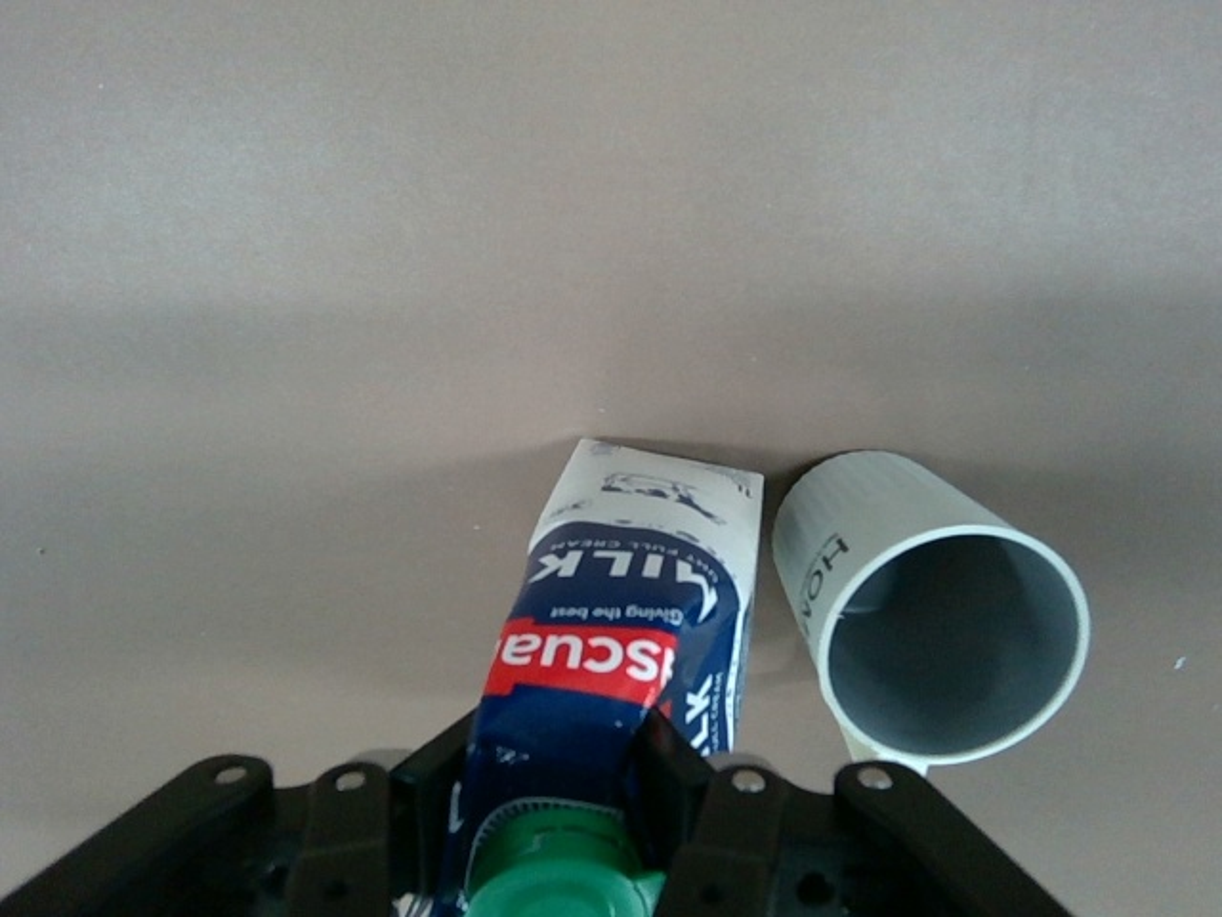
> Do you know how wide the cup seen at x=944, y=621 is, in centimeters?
Probably around 7.7 cm.
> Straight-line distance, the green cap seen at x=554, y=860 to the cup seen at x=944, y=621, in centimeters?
About 22.1 cm, straight-line.
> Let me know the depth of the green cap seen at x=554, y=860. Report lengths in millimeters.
Approximately 110 mm.
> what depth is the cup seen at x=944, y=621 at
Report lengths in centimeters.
It's 28.4 cm away.
